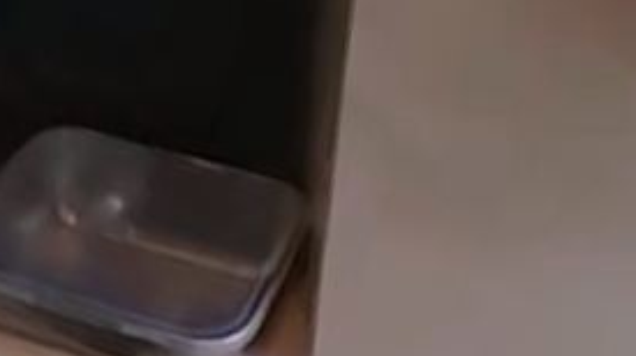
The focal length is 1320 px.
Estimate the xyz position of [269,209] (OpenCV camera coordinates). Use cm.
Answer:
(-2.2, 1.4, 58.3)

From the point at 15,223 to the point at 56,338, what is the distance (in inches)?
4.11

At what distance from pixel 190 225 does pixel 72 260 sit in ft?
0.245

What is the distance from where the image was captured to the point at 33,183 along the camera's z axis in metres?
0.616

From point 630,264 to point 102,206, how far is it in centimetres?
42.8

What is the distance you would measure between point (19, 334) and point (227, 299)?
0.096m

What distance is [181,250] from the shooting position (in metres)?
0.591

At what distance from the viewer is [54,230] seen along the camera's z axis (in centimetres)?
62.1

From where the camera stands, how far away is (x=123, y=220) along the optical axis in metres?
0.597

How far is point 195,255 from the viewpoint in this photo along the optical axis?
1.934 feet

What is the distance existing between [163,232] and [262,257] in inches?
1.84

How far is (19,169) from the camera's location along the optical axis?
2.025 ft

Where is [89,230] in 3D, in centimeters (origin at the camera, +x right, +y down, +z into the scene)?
(-10.7, 2.4, 61.3)

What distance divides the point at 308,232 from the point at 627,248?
0.366m

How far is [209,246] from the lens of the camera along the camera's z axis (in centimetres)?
58.8

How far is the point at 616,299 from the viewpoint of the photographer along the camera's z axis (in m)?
0.945

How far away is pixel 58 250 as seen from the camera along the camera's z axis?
0.628 metres

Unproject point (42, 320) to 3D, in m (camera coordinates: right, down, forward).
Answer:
(-0.113, 0.059, 0.538)
